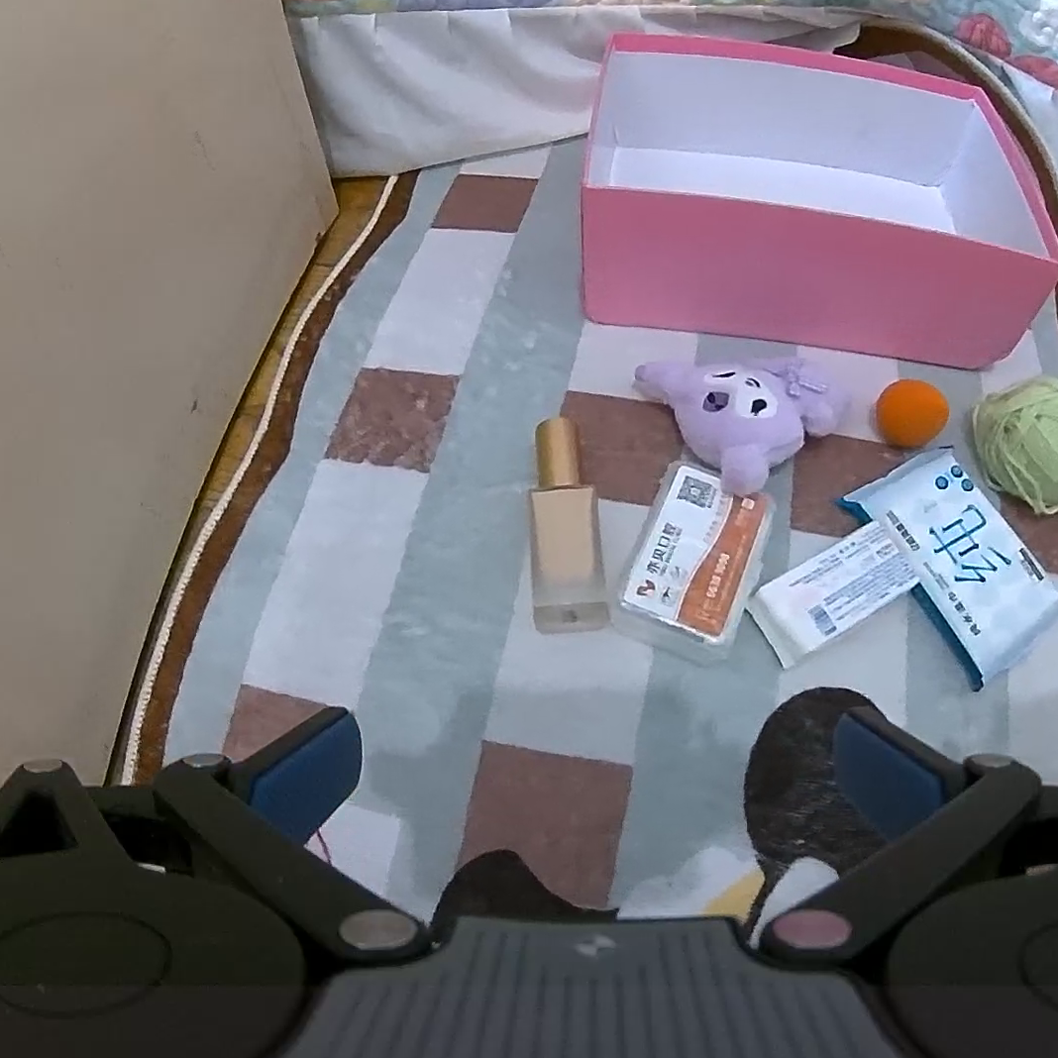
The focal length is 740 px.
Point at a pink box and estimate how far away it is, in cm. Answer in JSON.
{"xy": [689, 202], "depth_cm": 34.1}
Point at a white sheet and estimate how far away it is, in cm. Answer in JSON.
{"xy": [409, 90], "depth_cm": 46.2}
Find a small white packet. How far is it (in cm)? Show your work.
Pixel: (805, 608)
Opposite edges: (812, 557), (853, 625)
Span in pixels = sqrt((853 - 812)^2 + (625 - 557)^2) = 79 px
Real span: about 3.8 cm
Distance from the camera = focal length * real span / span in pixels = 740 * 3.8 / 79 = 35.6 cm
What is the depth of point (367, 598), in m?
0.36
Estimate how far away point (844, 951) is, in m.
0.06
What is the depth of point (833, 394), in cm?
37.5
